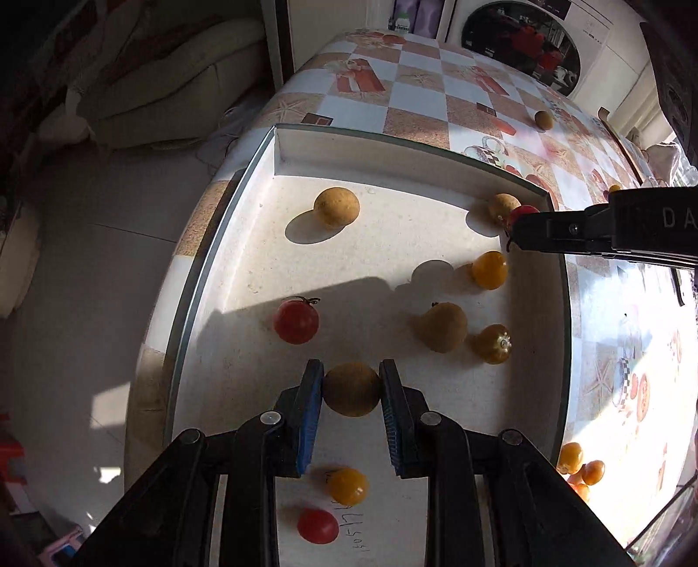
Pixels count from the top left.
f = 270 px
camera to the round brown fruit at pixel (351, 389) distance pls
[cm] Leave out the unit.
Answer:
10.7
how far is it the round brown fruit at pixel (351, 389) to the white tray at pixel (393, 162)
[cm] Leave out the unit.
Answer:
15.2
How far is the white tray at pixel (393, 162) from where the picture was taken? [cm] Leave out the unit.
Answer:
17.2
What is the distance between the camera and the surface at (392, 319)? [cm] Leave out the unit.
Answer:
15.1
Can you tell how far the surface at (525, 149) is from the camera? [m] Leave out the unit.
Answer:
0.215
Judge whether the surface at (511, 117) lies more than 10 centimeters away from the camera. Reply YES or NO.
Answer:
YES
